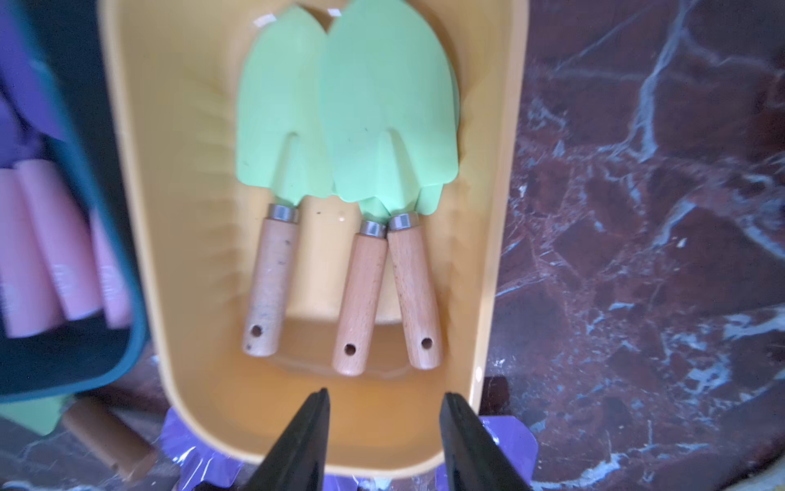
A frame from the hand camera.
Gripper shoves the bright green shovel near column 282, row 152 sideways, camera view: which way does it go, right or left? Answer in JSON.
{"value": "left"}
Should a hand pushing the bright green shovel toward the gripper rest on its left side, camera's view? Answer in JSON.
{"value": "yes"}
